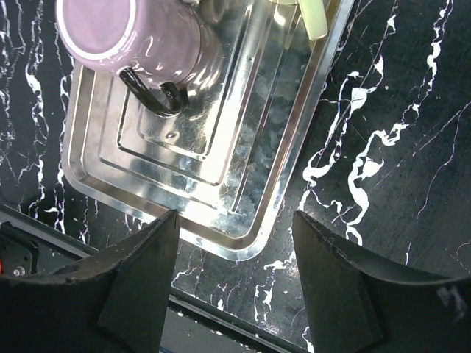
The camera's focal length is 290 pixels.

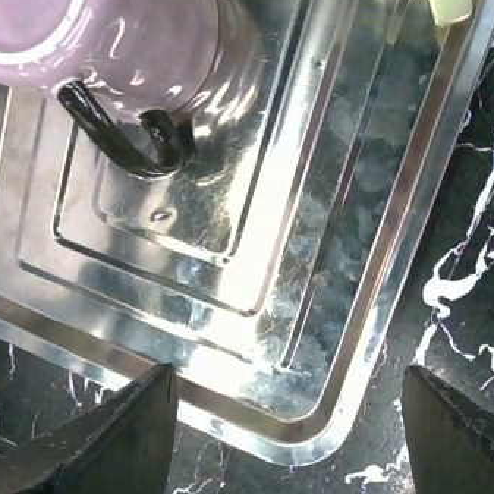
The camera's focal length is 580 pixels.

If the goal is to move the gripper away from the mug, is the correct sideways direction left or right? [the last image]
right
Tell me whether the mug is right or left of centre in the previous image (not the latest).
left
